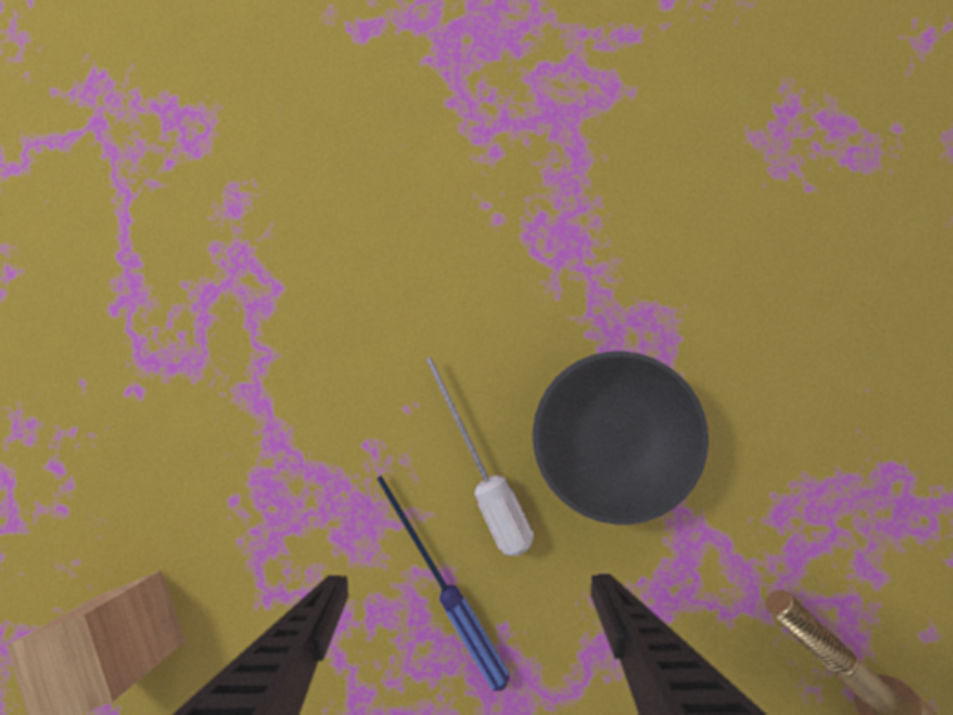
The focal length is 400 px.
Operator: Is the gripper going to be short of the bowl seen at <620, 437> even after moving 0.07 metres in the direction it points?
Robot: Yes
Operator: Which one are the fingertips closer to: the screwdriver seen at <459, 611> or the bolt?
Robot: It's the screwdriver that's closer.
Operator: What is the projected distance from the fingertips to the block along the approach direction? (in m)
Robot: About 0.09 metres along the axis.
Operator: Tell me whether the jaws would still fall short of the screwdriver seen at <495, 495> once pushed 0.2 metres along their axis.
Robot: No
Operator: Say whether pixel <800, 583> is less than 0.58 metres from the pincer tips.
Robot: Yes
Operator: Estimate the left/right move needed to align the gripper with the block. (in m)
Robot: 0.20 metres to the left.
